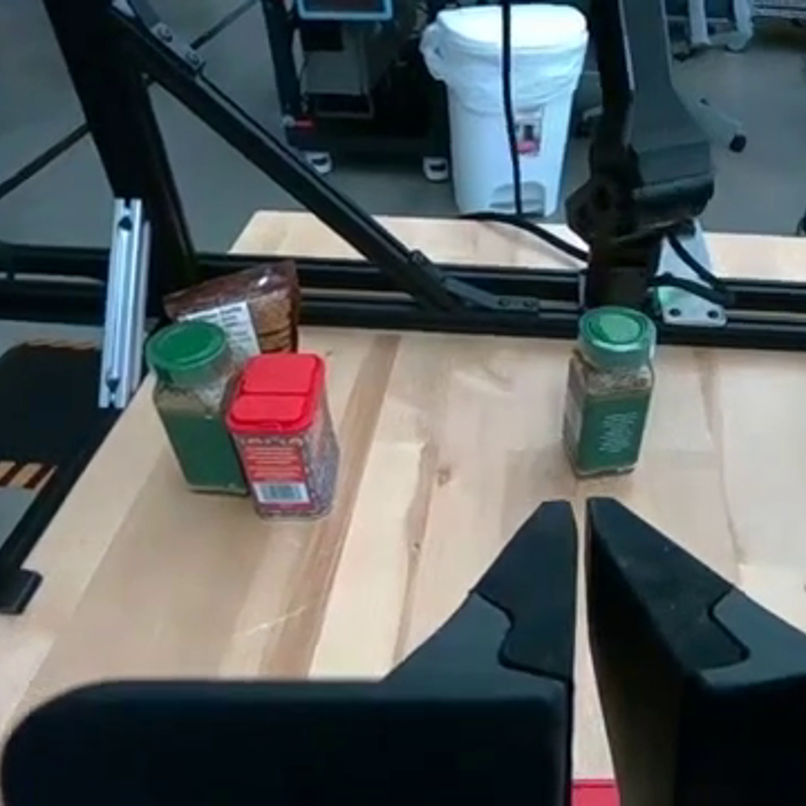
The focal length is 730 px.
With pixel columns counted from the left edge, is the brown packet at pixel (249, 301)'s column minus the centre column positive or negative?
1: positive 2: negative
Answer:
2
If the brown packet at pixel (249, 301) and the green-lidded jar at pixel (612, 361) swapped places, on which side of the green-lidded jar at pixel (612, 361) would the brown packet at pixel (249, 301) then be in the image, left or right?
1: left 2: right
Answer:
2
